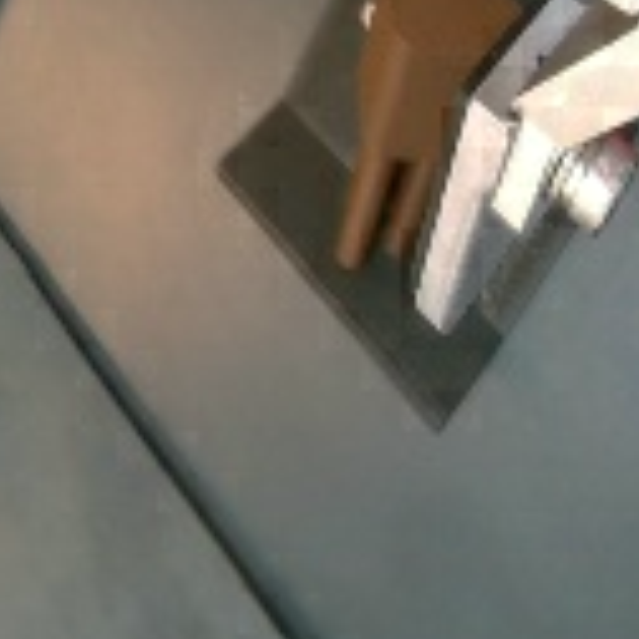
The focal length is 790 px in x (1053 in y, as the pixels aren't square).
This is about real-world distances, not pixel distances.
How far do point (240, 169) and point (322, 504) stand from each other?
0.402 feet

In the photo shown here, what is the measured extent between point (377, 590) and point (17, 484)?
17.7cm

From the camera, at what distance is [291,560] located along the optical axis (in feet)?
1.250

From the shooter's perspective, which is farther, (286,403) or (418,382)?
(286,403)

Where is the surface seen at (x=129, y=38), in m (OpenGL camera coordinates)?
(-0.094, 0.105, -0.377)

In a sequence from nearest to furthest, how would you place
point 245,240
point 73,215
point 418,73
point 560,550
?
point 418,73
point 560,550
point 245,240
point 73,215

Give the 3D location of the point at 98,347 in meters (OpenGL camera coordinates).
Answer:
(-0.117, -0.011, -0.412)

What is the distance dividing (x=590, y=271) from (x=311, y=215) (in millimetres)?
107

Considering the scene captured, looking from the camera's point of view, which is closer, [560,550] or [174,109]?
[560,550]

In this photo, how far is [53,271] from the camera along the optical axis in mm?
418

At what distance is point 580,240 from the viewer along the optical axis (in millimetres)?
309

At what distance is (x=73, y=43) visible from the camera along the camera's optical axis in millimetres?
391

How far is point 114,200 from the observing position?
1.293ft

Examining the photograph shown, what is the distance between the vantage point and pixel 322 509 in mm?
370

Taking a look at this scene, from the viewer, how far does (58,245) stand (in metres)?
0.414

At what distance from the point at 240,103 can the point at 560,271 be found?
0.147m

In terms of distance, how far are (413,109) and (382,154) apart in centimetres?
1.9

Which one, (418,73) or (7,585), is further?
(7,585)

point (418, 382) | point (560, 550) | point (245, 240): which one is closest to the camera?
point (418, 382)

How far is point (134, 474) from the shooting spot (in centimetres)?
39.0

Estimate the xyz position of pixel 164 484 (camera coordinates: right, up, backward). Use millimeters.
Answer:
(-77, -61, -390)

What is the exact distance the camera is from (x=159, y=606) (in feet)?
1.225

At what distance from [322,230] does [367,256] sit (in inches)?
0.78
